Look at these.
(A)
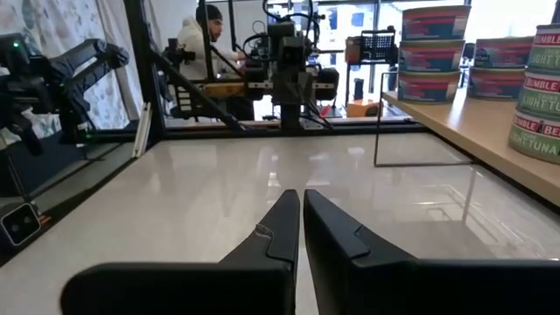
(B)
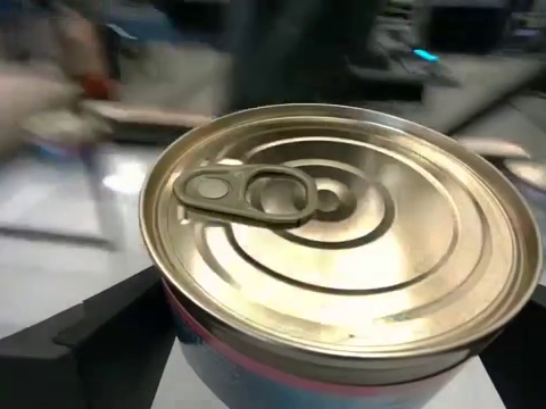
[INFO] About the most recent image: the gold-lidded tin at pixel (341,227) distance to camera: 0.08 m
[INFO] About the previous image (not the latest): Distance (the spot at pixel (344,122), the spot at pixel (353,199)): 0.41 m
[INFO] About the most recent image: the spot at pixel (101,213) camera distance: 0.40 m
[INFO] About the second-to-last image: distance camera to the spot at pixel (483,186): 0.46 m
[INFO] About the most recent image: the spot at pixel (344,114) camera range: 0.11 m
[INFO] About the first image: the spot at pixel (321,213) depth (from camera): 0.08 m
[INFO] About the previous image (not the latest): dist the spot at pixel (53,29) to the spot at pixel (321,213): 4.32 m
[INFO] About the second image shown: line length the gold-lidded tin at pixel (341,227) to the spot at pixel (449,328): 0.03 m
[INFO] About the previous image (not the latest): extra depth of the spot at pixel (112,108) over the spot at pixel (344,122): 2.87 m
